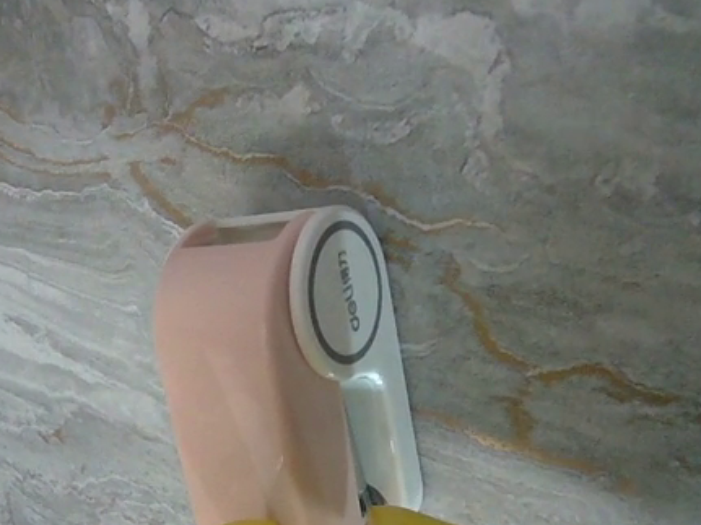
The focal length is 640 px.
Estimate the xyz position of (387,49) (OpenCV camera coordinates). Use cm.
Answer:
(0.5, -3.1, 9.5)

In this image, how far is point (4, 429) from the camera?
0.18 m

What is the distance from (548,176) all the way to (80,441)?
13.8cm

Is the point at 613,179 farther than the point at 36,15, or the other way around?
the point at 36,15

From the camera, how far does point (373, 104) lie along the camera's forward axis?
0.325 ft

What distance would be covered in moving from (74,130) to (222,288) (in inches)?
2.70

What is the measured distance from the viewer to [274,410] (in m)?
0.08

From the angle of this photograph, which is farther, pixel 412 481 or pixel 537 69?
pixel 412 481

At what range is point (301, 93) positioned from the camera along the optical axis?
10.4 centimetres

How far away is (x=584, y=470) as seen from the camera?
99 millimetres

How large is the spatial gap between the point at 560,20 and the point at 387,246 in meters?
0.04

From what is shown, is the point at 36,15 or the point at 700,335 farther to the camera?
the point at 36,15

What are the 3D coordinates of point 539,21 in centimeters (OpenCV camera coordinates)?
(2.4, -3.1, 8.5)

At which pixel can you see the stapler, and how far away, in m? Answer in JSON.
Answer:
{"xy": [235, 397], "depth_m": 0.085}

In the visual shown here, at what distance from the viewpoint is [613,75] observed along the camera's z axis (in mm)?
83

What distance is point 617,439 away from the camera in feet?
0.31

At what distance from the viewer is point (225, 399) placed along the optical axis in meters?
0.09

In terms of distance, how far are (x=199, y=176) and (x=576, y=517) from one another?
88mm
